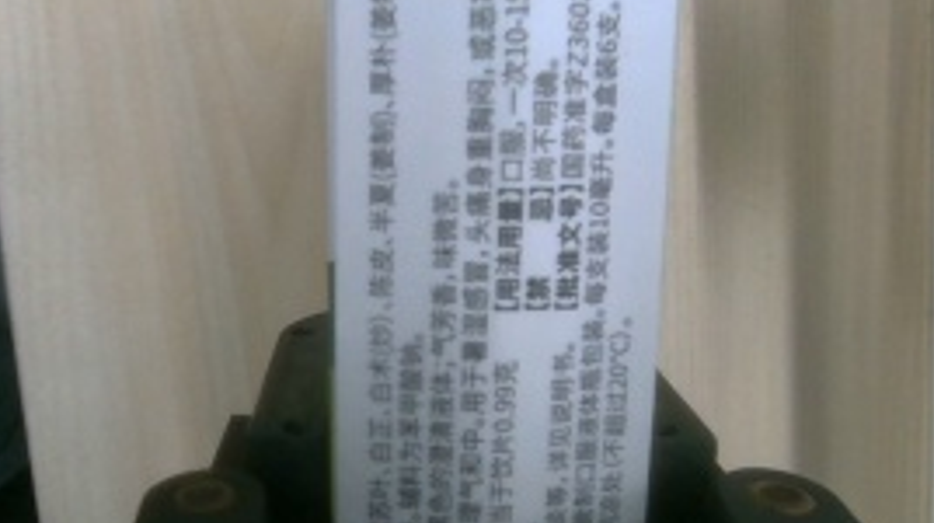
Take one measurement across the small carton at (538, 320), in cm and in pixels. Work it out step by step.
True size ≈ 2.9 cm
Edges: (332, 320), (656, 320)
Size in pixels = 656 − 332 = 324 px
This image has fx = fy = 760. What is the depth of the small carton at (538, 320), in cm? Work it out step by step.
Depth = focal length × true size ÷ size in pixels = 760 × 2.9 ÷ 324 = 6.8 cm
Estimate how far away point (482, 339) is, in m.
0.066
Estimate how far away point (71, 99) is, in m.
0.165
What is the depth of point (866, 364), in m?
0.186
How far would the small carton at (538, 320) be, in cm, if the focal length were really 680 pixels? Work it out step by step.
Depth = focal length × true size ÷ size in pixels = 680 × 2.9 ÷ 324 = 6.1 cm
